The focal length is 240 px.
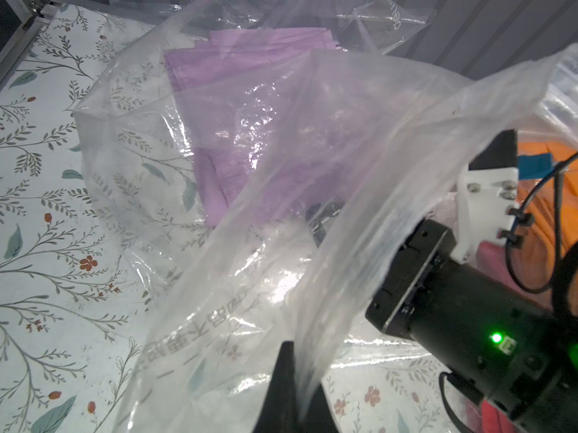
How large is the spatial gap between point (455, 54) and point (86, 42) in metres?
0.570

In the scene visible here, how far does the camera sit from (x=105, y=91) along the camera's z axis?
0.312 metres

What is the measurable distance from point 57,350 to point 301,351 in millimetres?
258

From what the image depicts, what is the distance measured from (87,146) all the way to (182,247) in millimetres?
164

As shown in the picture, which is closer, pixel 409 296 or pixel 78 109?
pixel 409 296

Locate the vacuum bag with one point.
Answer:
(285, 195)

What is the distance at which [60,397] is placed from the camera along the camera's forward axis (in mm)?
209

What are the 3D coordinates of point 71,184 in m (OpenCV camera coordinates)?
(-0.239, -0.033, 0.271)

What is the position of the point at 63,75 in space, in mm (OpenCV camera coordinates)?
(-288, -169, 314)

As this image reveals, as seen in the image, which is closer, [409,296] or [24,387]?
[409,296]

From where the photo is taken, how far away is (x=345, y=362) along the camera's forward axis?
0.838 feet

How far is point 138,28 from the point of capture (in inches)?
14.29

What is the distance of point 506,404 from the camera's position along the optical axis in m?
0.108

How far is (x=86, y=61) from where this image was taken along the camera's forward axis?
1.075 ft

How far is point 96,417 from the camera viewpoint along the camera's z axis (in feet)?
0.683

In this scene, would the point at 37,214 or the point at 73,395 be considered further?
the point at 37,214

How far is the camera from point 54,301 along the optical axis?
0.759 feet

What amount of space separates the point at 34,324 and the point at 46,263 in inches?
2.06
